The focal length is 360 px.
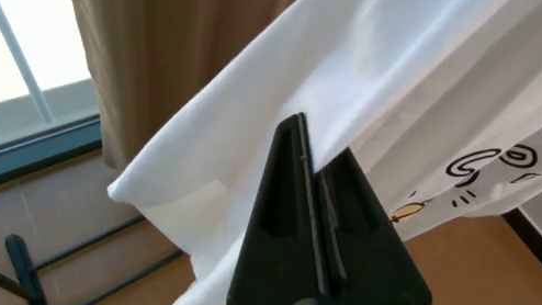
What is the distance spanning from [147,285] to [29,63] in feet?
2.481

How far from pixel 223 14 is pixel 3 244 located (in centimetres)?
92.9

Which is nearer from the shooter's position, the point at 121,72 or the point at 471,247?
the point at 121,72

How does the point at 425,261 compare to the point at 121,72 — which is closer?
the point at 121,72

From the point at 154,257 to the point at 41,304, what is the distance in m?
0.313

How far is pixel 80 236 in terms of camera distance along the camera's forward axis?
44.61 inches

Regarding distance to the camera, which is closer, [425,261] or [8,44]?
[8,44]

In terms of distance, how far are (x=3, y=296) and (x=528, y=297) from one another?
6.000 feet

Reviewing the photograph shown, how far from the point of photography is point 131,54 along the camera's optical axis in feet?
2.624

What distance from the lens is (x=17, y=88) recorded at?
43.95 inches

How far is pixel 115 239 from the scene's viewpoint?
1.154m

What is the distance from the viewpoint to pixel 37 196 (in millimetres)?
1164

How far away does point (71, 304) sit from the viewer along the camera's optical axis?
1035 mm

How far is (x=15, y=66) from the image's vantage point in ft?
3.472

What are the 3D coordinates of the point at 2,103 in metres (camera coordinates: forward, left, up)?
(1.131, 0.838, 0.153)

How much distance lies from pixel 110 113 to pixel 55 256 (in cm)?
52.4

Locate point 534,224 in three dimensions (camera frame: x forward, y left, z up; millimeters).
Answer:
(1521, -1144, -312)

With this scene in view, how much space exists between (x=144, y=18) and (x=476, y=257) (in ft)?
4.903

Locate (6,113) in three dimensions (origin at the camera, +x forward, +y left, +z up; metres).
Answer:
(1.155, 0.844, 0.125)

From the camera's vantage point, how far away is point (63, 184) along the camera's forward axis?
3.942 feet

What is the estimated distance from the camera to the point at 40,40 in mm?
1028
